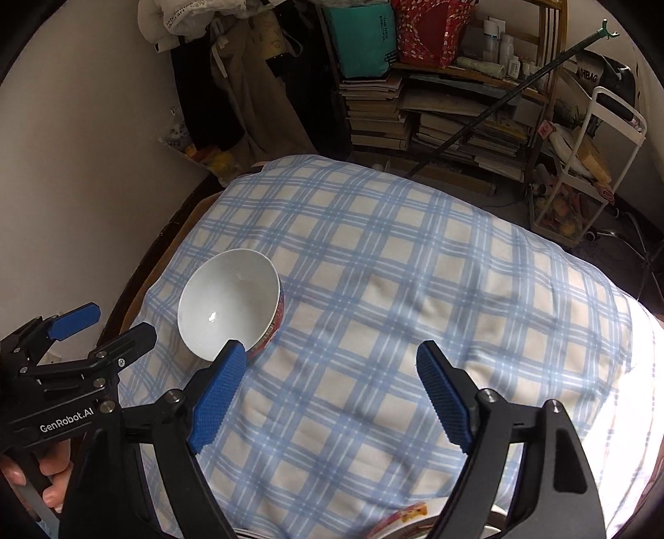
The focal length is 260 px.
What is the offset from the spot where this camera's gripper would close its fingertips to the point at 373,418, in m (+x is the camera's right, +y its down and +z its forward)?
(0.034, 0.082, 0.058)

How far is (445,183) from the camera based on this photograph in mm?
810

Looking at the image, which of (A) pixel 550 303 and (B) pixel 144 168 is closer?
(A) pixel 550 303

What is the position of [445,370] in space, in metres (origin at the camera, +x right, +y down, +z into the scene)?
(0.043, 0.035, 0.084)

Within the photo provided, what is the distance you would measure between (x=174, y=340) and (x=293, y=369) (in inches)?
6.43

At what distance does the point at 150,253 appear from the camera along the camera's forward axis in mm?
907

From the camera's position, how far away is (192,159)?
79.4cm

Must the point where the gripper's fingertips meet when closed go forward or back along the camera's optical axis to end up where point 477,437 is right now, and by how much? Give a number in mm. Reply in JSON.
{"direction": "back", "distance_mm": 76}

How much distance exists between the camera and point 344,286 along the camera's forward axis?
25.1cm

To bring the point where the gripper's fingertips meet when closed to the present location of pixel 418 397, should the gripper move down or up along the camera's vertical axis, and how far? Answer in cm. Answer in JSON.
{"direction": "down", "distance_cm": 6.5}

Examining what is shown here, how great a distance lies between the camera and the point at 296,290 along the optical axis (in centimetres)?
26.0

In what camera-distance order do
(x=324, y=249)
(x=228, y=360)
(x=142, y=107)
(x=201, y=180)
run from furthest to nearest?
(x=201, y=180) → (x=142, y=107) → (x=324, y=249) → (x=228, y=360)

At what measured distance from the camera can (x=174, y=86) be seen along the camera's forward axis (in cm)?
65.0

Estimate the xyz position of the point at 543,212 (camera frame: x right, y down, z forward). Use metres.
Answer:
(0.633, -0.186, 0.549)

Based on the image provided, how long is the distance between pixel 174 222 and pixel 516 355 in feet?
3.96

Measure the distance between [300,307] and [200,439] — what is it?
19.1 cm

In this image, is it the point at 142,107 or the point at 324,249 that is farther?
the point at 142,107

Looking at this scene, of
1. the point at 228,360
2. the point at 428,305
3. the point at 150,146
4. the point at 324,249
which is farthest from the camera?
the point at 150,146

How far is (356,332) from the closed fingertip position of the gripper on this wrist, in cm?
10.1

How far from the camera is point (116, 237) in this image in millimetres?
750

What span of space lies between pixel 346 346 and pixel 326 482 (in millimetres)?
129

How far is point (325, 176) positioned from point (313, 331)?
0.725 ft

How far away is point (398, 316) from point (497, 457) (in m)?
0.19

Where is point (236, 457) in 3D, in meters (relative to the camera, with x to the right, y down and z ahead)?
(-0.089, 0.172, 0.183)

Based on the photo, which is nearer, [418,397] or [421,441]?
[421,441]

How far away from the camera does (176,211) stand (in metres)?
0.97

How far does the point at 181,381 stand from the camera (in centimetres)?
23.0
